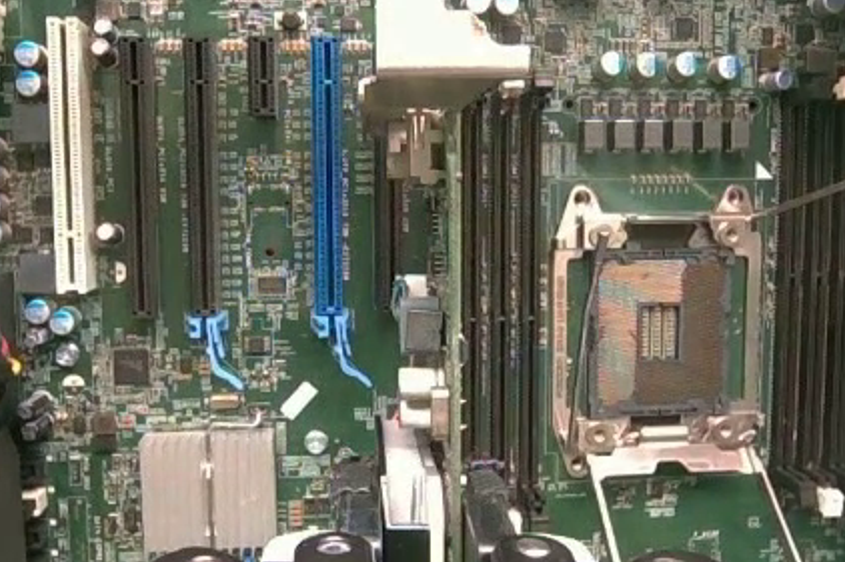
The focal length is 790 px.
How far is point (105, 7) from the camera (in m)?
0.254
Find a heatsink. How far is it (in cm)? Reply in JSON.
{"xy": [211, 491], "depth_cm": 26.3}
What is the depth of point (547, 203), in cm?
27.2
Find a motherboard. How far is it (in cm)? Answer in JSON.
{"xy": [257, 251], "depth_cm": 26.5}
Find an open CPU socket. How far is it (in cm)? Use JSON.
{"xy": [665, 331], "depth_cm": 27.8}
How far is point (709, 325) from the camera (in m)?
0.279
